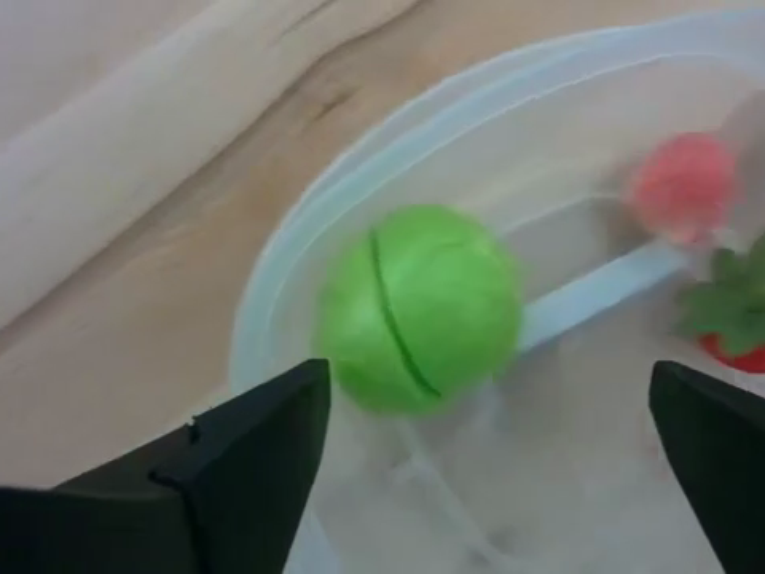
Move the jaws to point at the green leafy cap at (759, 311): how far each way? It needs 74mm to the right and 3mm up.
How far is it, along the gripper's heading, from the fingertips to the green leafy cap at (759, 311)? 32mm more.
